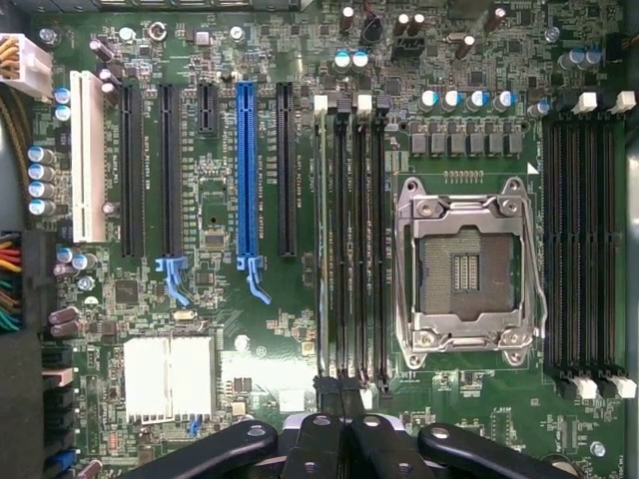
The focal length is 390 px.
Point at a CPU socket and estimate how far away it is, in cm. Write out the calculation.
Pixel: (469, 293)
Edges: (467, 196), (471, 351)
Span in the image = sqrt((471 - 467)**2 + (351 - 196)**2) = 155 px
Physical span ~ 8.4 cm
Depth = focal length * physical span / span in the image = 390 * 8.4 / 155 = 21.1 cm
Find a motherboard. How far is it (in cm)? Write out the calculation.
Pixel: (371, 194)
Edges: (59, 239), (624, 239)
Span in the image = 624 - 59 = 565 px
Physical span ~ 30.9 cm
Depth = focal length * physical span / span in the image = 390 * 30.9 / 565 = 21.3 cm
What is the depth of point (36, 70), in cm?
19.5
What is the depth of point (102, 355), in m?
0.212
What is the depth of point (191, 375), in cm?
20.3
